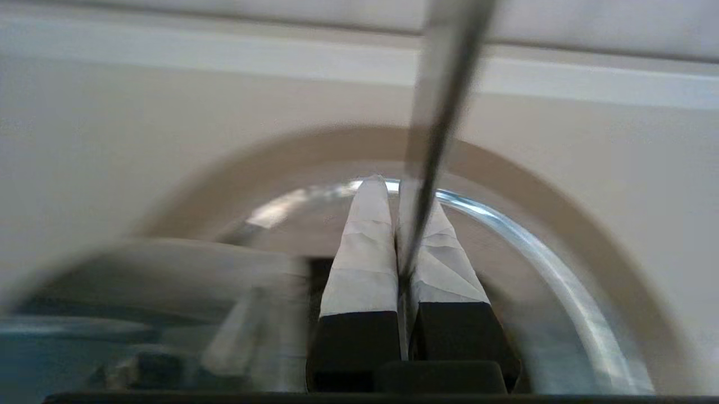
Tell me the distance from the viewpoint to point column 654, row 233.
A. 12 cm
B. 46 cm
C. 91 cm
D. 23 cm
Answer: D
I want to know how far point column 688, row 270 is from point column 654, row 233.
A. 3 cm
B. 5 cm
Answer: A
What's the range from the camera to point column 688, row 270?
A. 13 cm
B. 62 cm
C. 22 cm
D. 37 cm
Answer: C
